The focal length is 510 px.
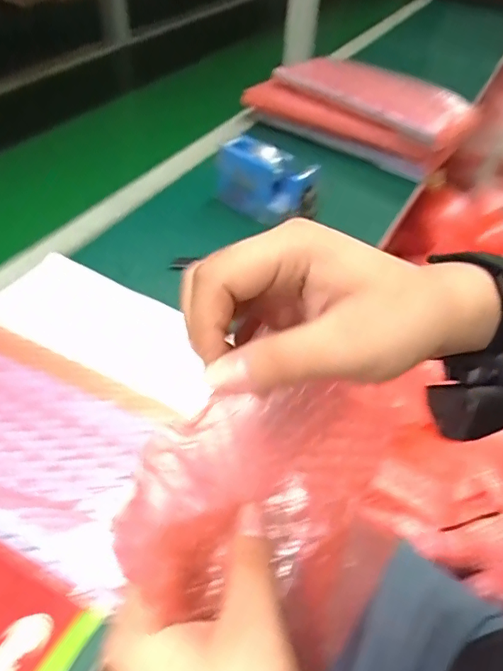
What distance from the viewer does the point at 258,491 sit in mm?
260

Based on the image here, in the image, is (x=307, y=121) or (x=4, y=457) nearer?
(x=4, y=457)

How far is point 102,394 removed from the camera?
0.433m

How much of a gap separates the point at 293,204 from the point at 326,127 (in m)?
0.257

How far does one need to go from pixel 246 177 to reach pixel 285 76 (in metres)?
0.310

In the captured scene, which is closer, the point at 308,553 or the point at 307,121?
the point at 308,553

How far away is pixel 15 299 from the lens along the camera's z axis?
56.5 centimetres

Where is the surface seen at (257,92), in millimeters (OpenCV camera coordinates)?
(10, -404, 847)

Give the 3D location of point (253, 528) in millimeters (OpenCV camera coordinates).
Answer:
(1, 96, 253)

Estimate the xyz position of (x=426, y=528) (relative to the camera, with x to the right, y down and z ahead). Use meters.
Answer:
(0.300, 0.330, 0.871)

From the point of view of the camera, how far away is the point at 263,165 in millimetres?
621

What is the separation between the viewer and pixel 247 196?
25.33 inches

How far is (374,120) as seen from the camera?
29.59 inches

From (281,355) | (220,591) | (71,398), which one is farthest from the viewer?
(71,398)

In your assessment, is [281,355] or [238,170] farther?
[238,170]

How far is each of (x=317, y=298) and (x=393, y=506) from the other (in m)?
0.775

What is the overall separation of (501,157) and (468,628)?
2047mm

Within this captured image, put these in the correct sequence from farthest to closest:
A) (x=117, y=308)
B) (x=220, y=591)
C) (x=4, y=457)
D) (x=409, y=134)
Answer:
(x=409, y=134)
(x=117, y=308)
(x=4, y=457)
(x=220, y=591)

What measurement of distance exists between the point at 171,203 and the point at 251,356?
533mm

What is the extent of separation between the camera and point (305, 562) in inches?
10.01

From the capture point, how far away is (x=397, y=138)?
742mm

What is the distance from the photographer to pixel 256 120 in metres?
0.889

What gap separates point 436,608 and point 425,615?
0.011 meters
